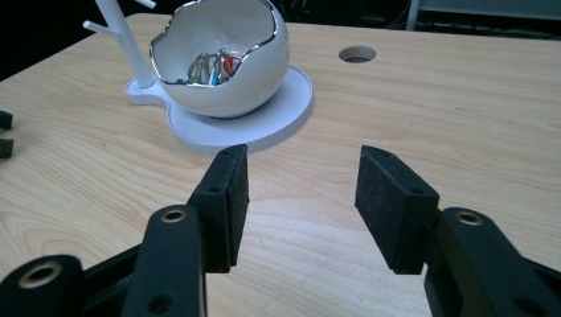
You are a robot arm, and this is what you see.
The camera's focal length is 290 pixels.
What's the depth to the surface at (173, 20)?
About 299 millimetres
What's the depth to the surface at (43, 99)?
About 421 millimetres
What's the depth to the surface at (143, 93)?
About 366 millimetres
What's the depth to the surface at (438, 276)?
About 70 millimetres
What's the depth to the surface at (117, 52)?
About 509 millimetres
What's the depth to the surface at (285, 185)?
About 249 millimetres
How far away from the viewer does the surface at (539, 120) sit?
About 264 millimetres
